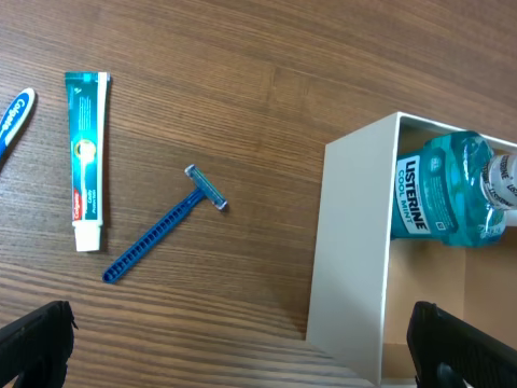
> Which way would a fan aimed from the bottle near [459, 188] at the teal toothpaste tube push the air, left or right as seen by the camera?
[A] left
[B] right
A
> From the camera's view, which way should the gripper move to get away from the teal toothpaste tube: right or left?
[A] right
[B] left
A
> If rows were numbered upward starting from the bottom edge, which of the teal toothpaste tube or the bottle near [459, 188] would be in a higher-numbered row?
[A] the teal toothpaste tube
[B] the bottle
A
> Rotate this image 180 degrees: would the teal toothpaste tube then appear lower than the bottle near [459, 188]?
[A] no
[B] yes
B
> For someone being photographed and looking back at this camera, is the bottle near [459, 188] on their left or right?
[A] right
[B] left
B
